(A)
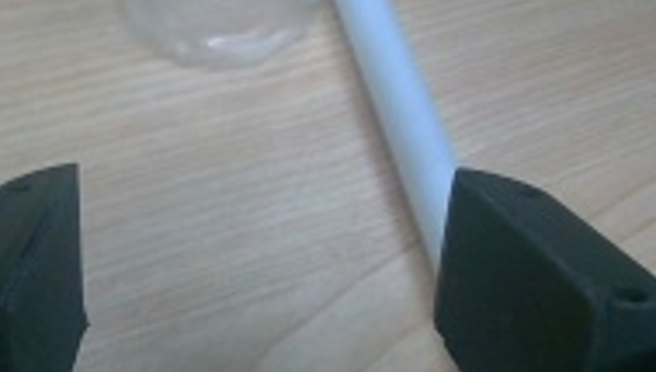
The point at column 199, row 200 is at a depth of 0.15 m.
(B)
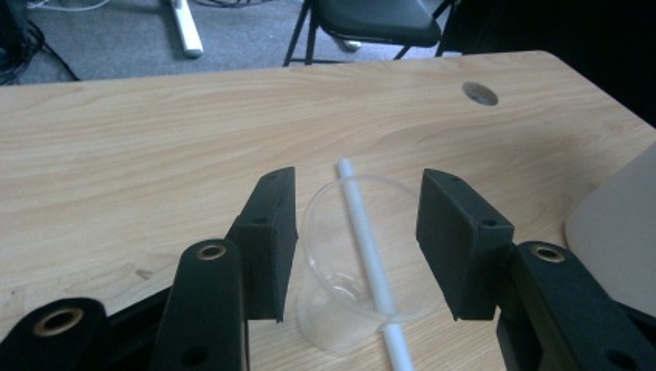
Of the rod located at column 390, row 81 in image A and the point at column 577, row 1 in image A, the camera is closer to the rod located at column 390, row 81 in image A.
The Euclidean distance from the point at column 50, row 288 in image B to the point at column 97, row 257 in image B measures 0.03 m.
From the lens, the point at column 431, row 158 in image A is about 0.16 m away.
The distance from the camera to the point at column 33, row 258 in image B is 0.20 m.
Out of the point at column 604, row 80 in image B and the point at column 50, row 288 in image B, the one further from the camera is the point at column 604, row 80 in image B.
